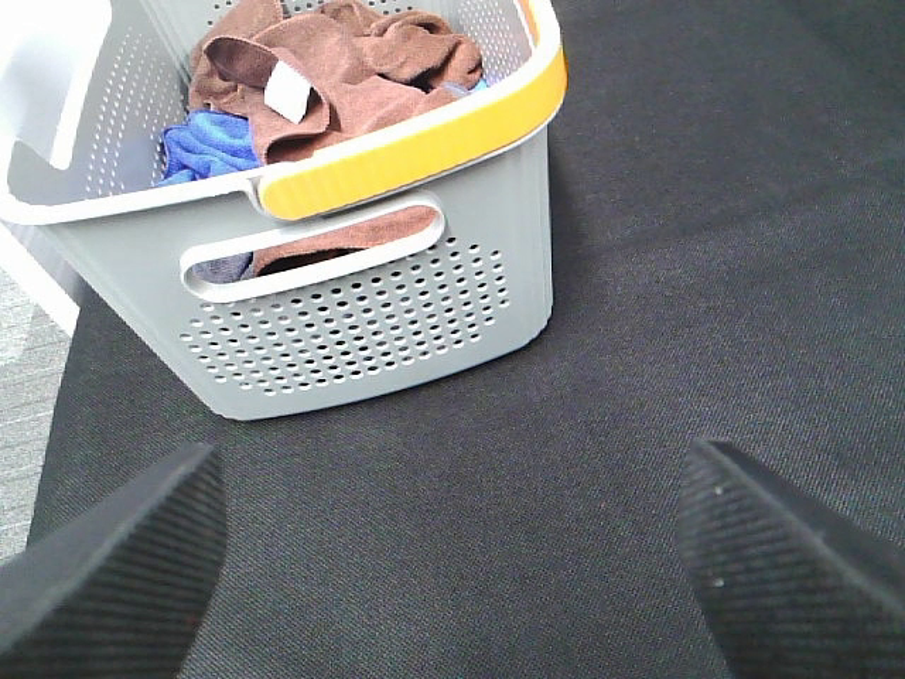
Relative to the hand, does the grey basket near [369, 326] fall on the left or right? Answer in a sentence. To grasp the grey basket near [369, 326], the jaws have to slide left.
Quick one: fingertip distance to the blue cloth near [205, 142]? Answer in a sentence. The distance from the fingertips to the blue cloth near [205, 142] is 0.433 meters.
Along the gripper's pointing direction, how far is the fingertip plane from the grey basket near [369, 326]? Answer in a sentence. Looking down the gripper's axis, the fingertips are behind the grey basket near [369, 326] by 0.245 meters.
